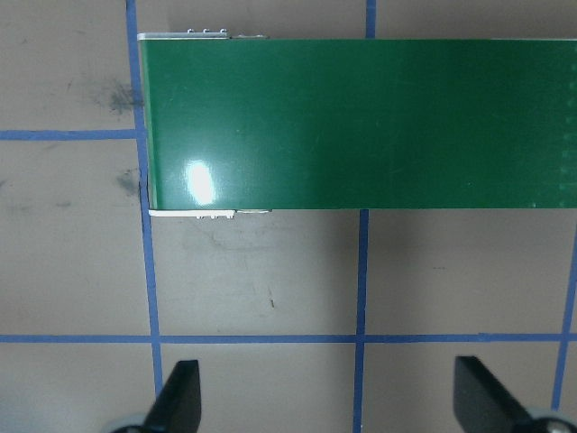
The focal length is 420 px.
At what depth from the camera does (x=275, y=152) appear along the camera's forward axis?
381 millimetres

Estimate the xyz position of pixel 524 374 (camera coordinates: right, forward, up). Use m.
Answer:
(0.278, 0.498, -0.191)

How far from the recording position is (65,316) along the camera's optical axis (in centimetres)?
48.6

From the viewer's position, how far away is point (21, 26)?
425 millimetres

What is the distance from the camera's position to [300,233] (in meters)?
0.465

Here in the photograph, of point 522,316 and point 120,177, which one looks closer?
point 120,177

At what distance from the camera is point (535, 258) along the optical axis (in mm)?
469

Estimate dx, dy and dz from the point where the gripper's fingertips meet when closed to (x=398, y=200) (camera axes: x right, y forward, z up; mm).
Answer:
(86, 224, 72)

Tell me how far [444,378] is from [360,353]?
10.7 cm

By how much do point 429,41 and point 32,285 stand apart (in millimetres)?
492

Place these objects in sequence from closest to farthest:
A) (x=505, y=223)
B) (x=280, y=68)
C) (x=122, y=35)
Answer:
(x=280, y=68), (x=122, y=35), (x=505, y=223)

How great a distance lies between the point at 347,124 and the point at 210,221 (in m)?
0.187

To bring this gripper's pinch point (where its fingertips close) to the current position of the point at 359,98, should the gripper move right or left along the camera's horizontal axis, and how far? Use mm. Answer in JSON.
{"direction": "right", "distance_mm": 48}

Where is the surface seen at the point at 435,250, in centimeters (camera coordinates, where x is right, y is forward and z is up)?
(16.1, 46.8, -3.9)

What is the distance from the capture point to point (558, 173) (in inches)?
15.04

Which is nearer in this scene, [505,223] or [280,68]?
[280,68]

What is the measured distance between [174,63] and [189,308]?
269 mm

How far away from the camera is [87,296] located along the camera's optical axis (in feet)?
1.580

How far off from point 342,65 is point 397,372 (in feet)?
1.164

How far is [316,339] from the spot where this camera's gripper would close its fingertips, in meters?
0.342

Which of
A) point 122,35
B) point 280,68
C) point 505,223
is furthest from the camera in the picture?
point 505,223

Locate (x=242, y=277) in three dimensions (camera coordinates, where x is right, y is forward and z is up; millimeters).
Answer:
(-56, 476, -70)

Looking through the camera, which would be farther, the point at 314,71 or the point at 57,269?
the point at 57,269

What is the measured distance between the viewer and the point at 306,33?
0.426 meters

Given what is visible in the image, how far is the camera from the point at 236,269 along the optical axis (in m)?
0.474

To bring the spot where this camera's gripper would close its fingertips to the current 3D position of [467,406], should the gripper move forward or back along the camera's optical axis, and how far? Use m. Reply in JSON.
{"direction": "back", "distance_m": 0.026}

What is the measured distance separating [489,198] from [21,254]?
0.501 metres
